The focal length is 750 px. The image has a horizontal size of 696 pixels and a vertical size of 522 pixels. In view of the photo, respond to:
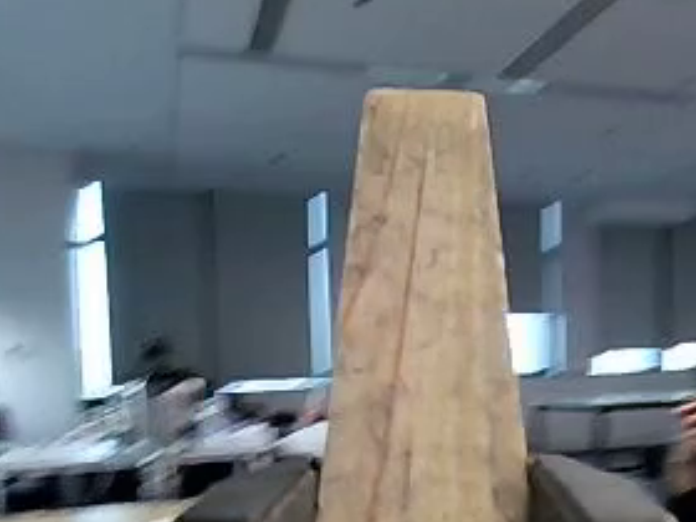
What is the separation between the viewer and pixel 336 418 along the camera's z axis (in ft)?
0.331

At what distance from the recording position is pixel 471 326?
4.51 inches

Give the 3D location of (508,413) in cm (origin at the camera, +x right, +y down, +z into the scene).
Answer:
(2.2, 2.1, 10.0)

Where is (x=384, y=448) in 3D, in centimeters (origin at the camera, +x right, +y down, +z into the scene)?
(0.5, 2.5, 9.6)

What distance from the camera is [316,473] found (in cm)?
9.2

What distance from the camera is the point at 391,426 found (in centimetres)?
9.9

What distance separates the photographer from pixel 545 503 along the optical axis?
3.21 inches

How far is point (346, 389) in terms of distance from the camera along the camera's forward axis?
106 mm

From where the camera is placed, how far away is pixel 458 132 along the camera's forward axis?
0.519 feet

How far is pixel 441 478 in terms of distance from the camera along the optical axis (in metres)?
0.092

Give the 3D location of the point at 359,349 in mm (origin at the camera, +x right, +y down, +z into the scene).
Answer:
(2, 13, 112)

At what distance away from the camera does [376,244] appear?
13.2 centimetres
